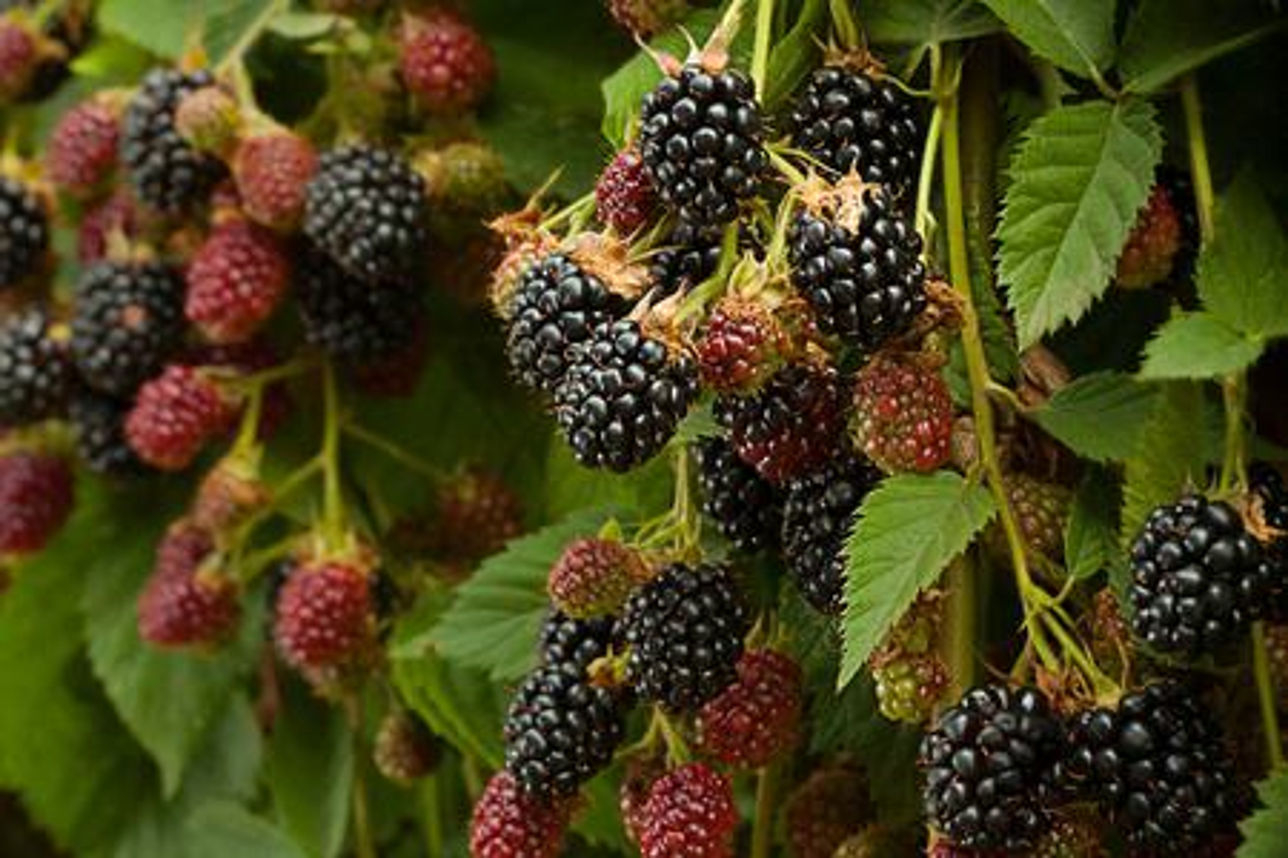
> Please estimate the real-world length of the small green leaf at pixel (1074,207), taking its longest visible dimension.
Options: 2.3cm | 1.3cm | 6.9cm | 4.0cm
4.0cm
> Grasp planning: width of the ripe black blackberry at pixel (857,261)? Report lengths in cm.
1.9cm.
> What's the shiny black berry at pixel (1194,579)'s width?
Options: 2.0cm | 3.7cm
2.0cm
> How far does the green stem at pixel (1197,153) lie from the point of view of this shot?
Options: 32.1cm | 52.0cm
32.1cm
